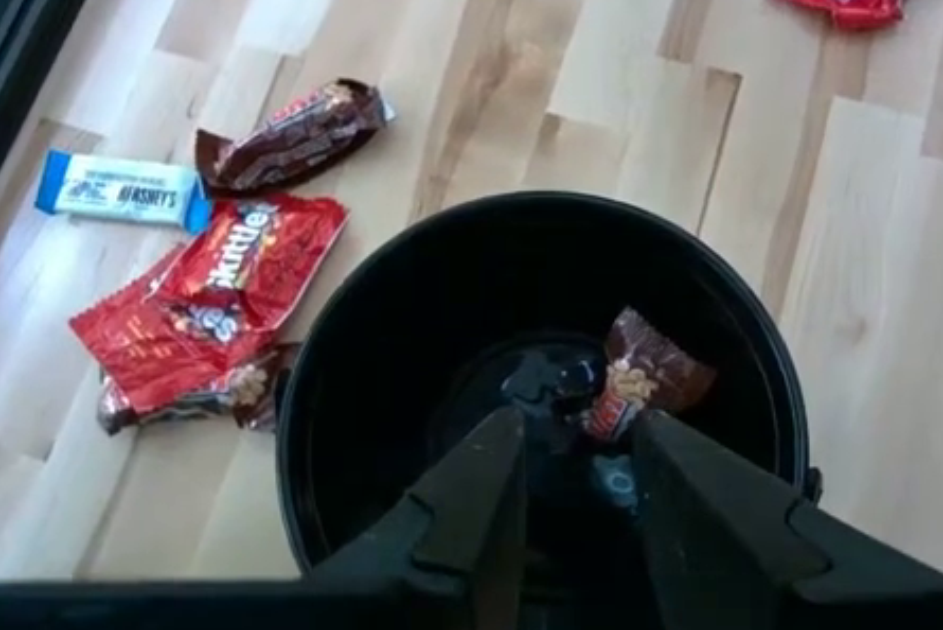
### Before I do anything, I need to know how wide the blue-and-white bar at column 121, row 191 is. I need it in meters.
Probably around 0.03 m.

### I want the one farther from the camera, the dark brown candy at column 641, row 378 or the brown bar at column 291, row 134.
The brown bar is further.

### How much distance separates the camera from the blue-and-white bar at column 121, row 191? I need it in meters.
0.34 m or so.

